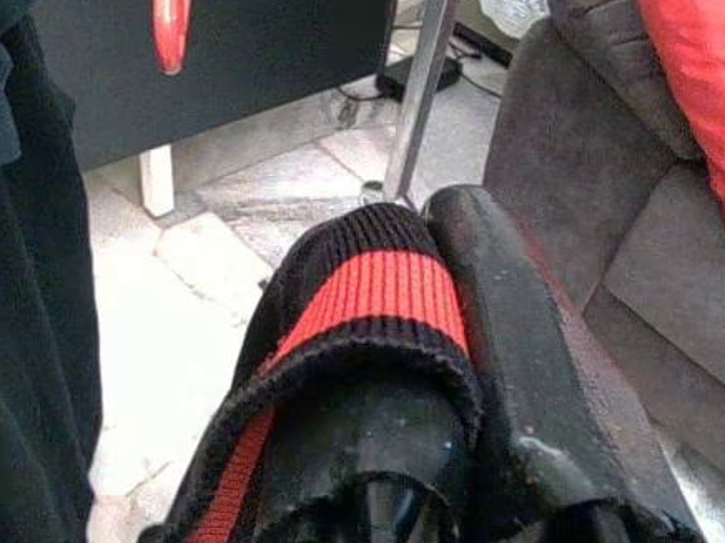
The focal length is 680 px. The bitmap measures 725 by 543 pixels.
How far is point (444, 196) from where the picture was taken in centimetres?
8.6

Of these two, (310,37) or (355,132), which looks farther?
(355,132)

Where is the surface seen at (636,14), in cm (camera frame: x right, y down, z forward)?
(25.4, -24.1, 63.8)

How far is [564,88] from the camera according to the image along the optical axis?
73.4 cm

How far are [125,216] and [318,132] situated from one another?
39.6 centimetres

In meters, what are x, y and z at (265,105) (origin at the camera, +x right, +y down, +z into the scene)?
(-0.140, -0.239, 0.960)

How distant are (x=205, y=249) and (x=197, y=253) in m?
0.014

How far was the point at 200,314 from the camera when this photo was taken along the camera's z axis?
952 mm

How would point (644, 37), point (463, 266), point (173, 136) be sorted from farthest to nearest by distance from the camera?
point (173, 136), point (644, 37), point (463, 266)

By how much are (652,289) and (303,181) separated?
61.6 centimetres

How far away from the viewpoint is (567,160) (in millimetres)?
769

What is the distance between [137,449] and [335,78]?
597 mm

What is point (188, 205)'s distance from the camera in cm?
108.9

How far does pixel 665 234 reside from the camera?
2.303 feet

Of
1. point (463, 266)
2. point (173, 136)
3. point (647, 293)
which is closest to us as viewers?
point (463, 266)

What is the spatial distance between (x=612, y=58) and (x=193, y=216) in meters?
0.669

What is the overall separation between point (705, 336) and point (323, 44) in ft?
2.026

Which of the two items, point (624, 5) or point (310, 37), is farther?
point (310, 37)

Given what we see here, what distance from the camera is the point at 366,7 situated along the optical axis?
0.964 metres

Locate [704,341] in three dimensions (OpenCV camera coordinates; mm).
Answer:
(359, 73, 723)

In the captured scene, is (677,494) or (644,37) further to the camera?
(644,37)

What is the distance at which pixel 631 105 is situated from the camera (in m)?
0.678

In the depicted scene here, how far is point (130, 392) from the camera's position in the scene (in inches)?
33.67
